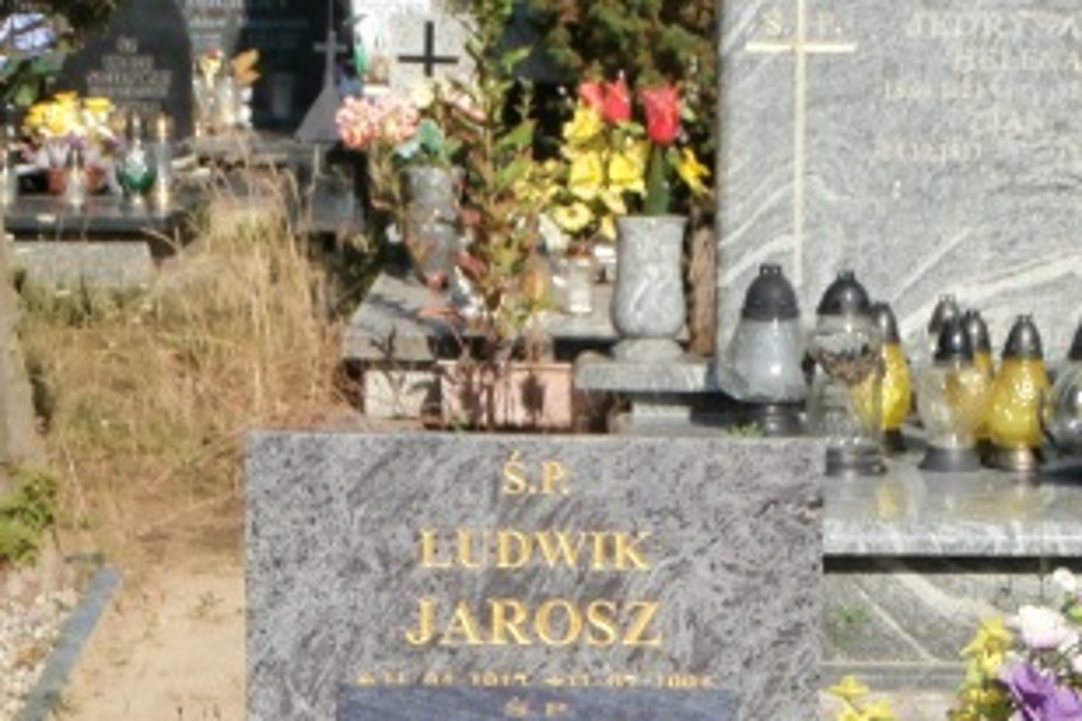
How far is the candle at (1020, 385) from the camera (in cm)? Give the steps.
Edge pixels: (1025, 313), (1008, 470)
Actual size ≈ 32.7 cm
Apparent size = sqrt((1025 - 1008)^2 + (470 - 313)^2) = 158 px
Focal length ≈ 3690 px
Depth = focal length * actual size / apparent size = 3690 * 32.7 / 158 = 763.7 cm
